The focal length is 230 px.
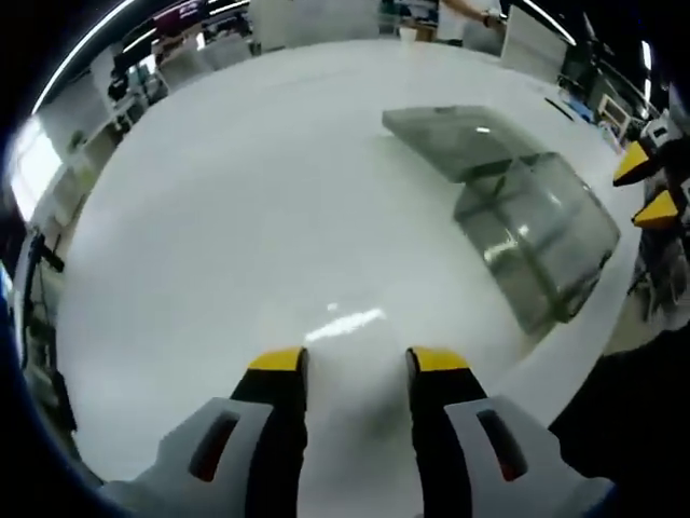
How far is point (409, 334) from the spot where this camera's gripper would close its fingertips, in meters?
0.037

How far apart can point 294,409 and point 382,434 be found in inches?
2.95

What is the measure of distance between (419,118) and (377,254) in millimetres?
166

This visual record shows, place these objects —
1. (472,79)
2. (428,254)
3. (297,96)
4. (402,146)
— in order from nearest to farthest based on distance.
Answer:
(428,254)
(402,146)
(297,96)
(472,79)

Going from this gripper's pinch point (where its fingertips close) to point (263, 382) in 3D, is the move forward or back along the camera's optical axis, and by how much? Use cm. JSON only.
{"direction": "back", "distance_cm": 5.4}

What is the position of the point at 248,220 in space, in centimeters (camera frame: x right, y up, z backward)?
(-8.9, 2.5, -17.6)

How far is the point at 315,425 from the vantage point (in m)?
0.104

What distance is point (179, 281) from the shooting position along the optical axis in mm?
150

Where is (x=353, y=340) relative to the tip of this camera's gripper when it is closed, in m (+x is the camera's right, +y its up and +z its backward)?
(0.002, -0.003, -0.006)

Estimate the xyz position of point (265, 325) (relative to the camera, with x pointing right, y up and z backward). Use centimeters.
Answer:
(-5.7, -4.8, -13.5)

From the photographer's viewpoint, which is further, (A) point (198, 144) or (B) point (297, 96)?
(B) point (297, 96)

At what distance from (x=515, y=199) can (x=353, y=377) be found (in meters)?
0.214

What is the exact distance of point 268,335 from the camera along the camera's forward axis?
5.20 inches

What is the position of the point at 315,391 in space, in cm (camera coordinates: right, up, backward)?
(-2.3, -8.2, -11.5)

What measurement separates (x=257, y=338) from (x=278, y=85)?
44.5 cm

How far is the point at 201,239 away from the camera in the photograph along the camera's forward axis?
0.169 metres

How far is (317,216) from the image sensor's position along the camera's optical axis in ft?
0.577

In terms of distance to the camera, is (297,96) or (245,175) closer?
(245,175)

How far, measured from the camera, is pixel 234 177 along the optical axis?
0.205 m

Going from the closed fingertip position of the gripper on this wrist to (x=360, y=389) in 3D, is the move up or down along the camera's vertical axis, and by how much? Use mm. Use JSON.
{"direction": "down", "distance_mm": 29}

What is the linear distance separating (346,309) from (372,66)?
0.521 meters

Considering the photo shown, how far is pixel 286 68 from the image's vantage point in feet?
1.389

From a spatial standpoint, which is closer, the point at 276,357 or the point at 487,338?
the point at 276,357

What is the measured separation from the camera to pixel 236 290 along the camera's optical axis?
0.146 m

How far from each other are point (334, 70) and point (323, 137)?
11.69 inches

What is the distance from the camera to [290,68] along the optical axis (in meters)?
0.420

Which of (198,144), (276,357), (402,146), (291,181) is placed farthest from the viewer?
(198,144)
